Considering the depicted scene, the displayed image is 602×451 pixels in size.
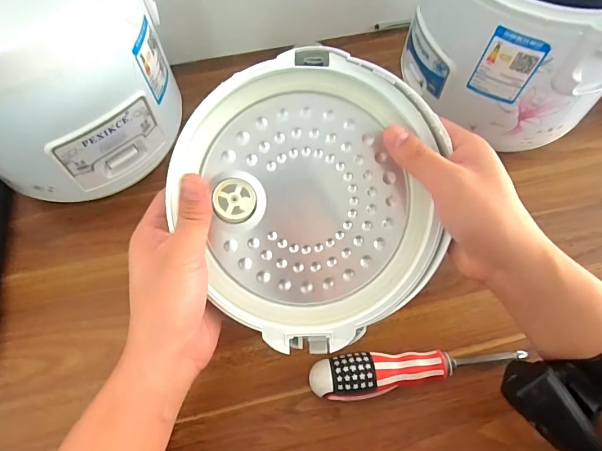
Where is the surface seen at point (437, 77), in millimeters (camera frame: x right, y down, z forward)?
(135, -147, 400)

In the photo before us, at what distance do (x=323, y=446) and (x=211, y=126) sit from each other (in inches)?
10.58

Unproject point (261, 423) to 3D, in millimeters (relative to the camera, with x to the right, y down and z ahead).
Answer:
(-33, 166, 339)

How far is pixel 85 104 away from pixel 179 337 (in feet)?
0.667

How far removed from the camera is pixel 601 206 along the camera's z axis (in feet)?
1.430

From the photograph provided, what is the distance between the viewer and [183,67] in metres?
0.523

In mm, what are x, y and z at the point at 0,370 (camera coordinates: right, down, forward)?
(-269, 130, 362)

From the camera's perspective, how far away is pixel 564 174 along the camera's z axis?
458 mm

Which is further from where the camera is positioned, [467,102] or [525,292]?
[467,102]

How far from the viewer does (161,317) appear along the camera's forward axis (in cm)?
25.6

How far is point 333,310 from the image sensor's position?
0.311 metres

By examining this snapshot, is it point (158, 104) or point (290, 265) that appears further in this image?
point (158, 104)

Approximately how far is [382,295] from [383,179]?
0.090m

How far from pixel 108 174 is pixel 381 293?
0.279 meters

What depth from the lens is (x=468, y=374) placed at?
359 mm

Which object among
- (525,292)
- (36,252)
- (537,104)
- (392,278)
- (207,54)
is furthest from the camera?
(207,54)

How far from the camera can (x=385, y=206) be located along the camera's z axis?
31.4 cm

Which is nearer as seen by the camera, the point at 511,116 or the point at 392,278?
the point at 392,278

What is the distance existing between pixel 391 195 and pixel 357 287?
76 millimetres

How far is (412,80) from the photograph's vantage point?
0.442 meters

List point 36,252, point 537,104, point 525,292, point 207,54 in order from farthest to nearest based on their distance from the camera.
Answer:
point 207,54 > point 36,252 > point 537,104 > point 525,292

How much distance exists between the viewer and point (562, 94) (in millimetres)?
353

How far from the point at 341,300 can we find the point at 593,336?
0.166 metres
